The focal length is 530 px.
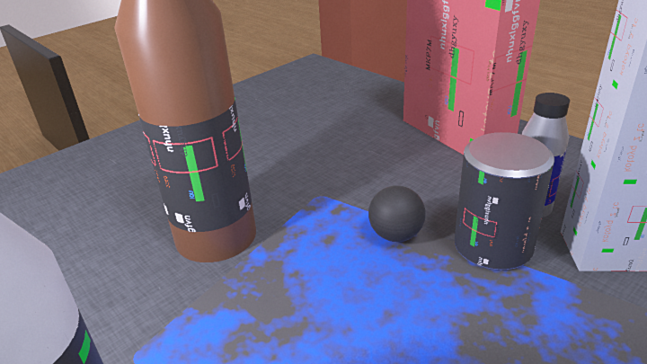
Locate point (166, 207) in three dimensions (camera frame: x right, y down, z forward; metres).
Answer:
(-0.154, 0.025, 0.511)

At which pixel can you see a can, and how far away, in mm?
(501, 199), 452 mm

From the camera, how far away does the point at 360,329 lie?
1.468ft

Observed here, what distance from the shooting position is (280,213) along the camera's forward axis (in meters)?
0.59

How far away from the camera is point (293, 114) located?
802 millimetres

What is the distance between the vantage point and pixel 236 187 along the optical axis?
0.50 m

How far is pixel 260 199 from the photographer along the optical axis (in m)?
0.62

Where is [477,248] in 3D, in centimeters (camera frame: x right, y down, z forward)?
(14.2, 6.1, 49.1)

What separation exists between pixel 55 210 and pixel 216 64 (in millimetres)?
326

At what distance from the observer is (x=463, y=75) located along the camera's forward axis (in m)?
0.63

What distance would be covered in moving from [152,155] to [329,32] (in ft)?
4.12

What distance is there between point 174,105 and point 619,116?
350 mm

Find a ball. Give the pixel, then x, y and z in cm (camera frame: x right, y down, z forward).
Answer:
(396,213), at (7.0, 3.0, 50.5)

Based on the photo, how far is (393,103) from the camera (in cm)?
81.2

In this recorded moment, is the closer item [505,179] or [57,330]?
[57,330]

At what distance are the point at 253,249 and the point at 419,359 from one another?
0.675 feet

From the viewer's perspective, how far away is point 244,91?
2.912ft

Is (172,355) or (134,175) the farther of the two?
(134,175)

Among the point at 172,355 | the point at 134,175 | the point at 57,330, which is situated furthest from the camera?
the point at 134,175
